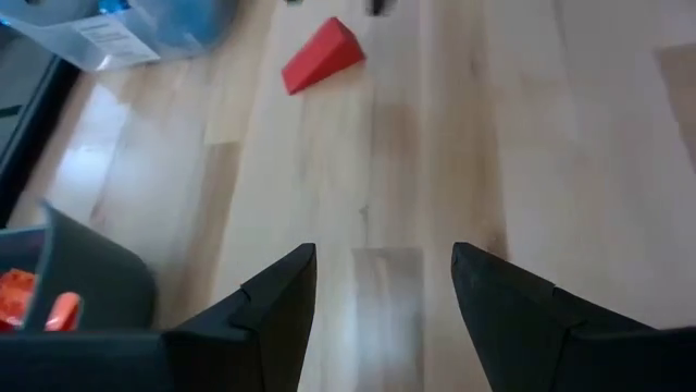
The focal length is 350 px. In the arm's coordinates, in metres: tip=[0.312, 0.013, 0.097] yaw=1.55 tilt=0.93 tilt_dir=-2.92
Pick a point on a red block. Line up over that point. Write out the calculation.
Red block: pixel (332, 52)
Spot straight below the gripper: (421, 319)
Offset right in the picture ~ -0.041 m
Offset up in the picture ~ 0.179 m
Picture right, in the arm's axes = (cos(yaw), sin(yaw)) = (cos(1.55), sin(1.55)) = (0.021, 1.000)
Picture up, in the arm's axes = (-sin(yaw), cos(yaw)) = (-1.000, 0.021)
Move = offset right * picture right + offset up * picture up = -0.041 * (0.021, 1.000) + 0.179 * (-1.000, 0.021) = (-0.180, -0.037) m
New position = tip + move = (0.312, 0.013) + (-0.180, -0.037) = (0.132, -0.024) m
Distance to move = sqrt((-0.180)**2 + (-0.037)**2) = 0.184 m
Lined up already (within 0.02 m)? 0.184 >= 0.02, so no
